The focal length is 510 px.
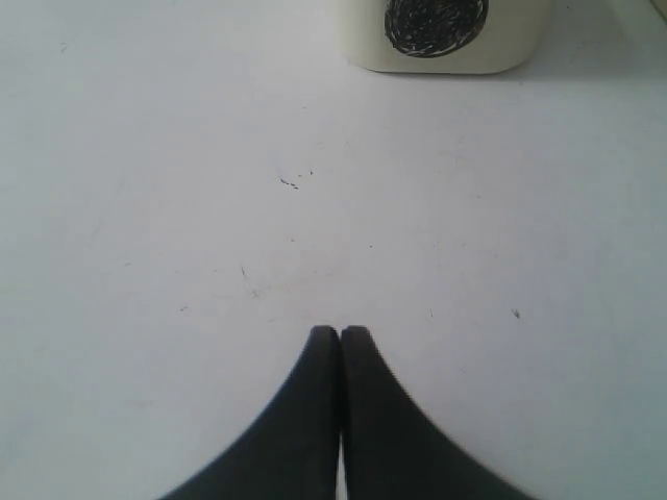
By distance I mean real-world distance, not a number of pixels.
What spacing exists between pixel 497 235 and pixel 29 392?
0.729ft

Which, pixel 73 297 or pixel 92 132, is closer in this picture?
pixel 73 297

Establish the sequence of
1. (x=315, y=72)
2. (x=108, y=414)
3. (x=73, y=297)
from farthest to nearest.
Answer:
(x=315, y=72), (x=73, y=297), (x=108, y=414)

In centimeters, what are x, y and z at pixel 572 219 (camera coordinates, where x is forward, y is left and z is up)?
(27.2, -12.7, 0.4)

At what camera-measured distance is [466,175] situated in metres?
0.295

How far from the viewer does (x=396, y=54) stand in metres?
0.336

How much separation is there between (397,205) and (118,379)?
0.158 m

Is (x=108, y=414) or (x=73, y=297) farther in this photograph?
(x=73, y=297)

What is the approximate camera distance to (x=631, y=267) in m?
0.251

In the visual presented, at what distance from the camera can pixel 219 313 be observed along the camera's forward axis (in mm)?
232

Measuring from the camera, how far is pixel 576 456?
0.190m

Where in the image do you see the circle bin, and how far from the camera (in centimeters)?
(520, 42), 33.4 centimeters

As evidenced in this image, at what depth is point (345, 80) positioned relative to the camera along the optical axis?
354 millimetres

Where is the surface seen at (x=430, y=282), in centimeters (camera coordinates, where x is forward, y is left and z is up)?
(24.4, -4.7, -2.7)

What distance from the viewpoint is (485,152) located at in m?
0.308

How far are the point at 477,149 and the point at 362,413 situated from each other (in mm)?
256

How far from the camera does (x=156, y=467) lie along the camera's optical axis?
18.7cm

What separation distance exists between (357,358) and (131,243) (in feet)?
0.637
